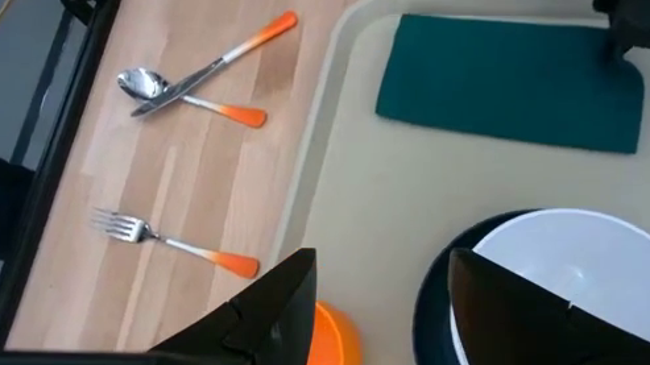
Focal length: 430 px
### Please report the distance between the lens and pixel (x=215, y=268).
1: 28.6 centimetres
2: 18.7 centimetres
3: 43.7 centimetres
3

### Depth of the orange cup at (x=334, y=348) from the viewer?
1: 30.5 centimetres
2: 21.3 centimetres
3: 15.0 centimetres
1

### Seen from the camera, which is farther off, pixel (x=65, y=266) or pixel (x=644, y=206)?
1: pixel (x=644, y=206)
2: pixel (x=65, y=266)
2

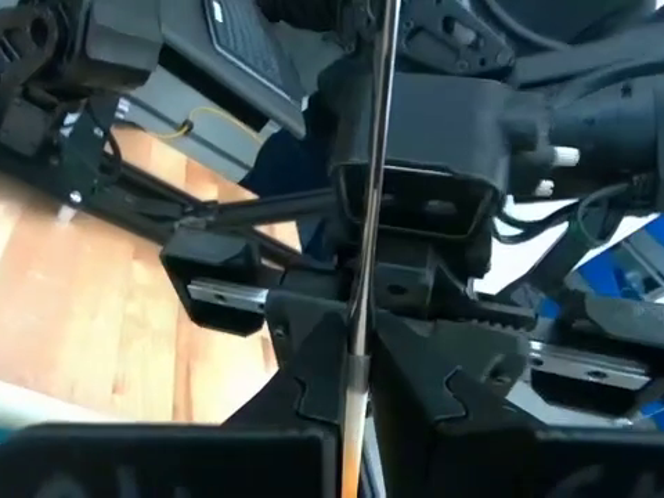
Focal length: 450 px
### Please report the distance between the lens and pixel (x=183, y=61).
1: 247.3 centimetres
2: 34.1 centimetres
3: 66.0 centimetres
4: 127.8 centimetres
3

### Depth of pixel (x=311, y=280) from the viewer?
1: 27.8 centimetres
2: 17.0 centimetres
2

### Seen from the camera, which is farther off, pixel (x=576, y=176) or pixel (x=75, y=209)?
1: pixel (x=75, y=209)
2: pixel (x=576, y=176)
1

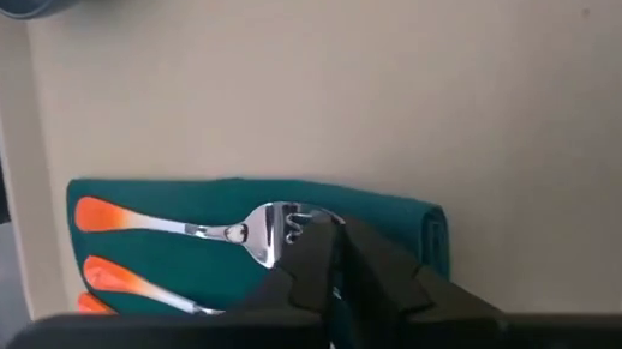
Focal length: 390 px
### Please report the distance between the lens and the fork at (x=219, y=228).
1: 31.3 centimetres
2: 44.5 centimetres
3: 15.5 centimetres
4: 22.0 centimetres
3

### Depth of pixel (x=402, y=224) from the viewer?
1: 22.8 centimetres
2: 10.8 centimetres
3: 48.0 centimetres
2

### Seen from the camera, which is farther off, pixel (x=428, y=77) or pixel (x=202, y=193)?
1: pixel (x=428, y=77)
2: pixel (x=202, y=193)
2

